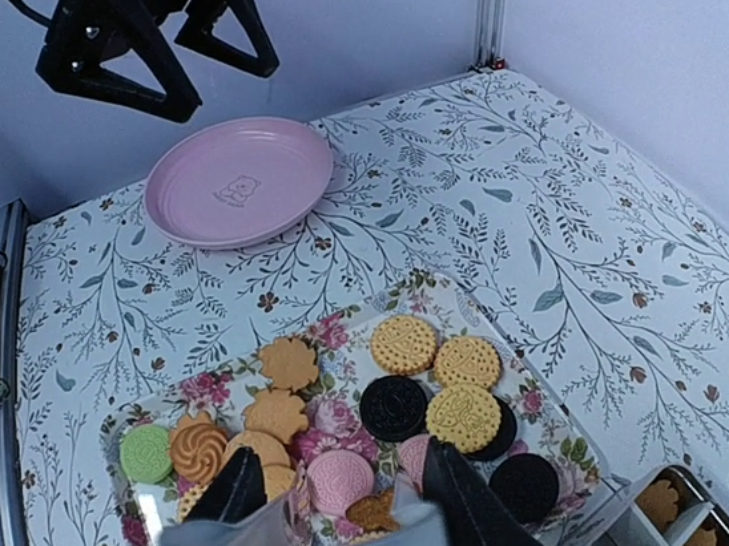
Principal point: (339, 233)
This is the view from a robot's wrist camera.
Operator: Estimate the offset from the camera to the tan round cookie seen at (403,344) in centimetres, expressed along x right, y up, z backward.
Robot: 4.7, -8.0, -31.5
